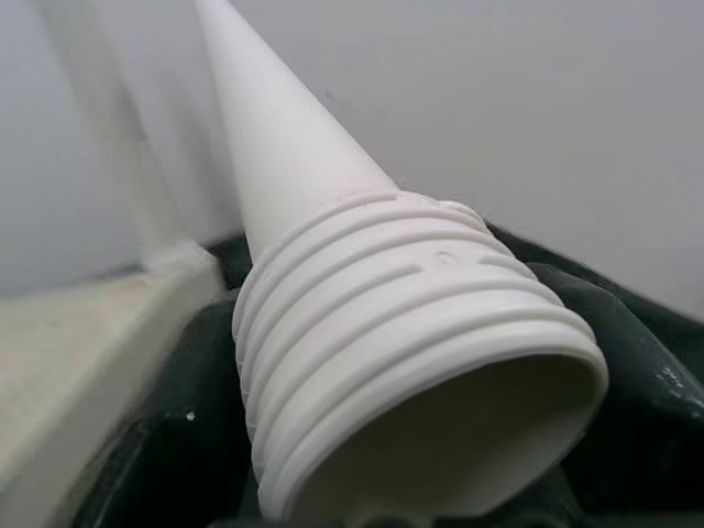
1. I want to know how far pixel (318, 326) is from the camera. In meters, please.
0.059
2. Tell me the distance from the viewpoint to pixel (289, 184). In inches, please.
3.0
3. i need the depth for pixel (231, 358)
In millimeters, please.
67
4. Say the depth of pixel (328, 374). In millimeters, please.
57
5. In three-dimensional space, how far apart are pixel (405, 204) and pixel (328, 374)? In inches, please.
1.0
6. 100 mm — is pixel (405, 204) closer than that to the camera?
yes
